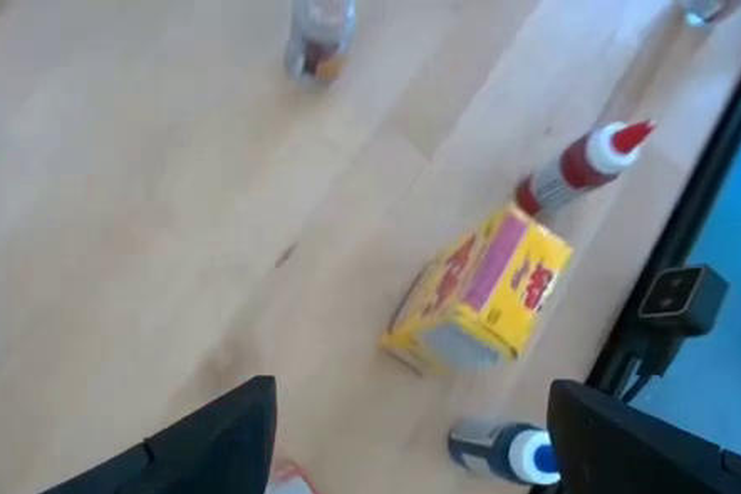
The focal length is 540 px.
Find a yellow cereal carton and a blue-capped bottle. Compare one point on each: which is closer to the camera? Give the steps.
Yellow cereal carton: pixel (465, 319), depth ≈ 25.5 cm
Blue-capped bottle: pixel (502, 449), depth ≈ 29.9 cm
Compare the depths: 25.5 < 29.9
Answer: yellow cereal carton
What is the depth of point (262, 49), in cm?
38.4
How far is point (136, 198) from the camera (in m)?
0.35
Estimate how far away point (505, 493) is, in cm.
37.8
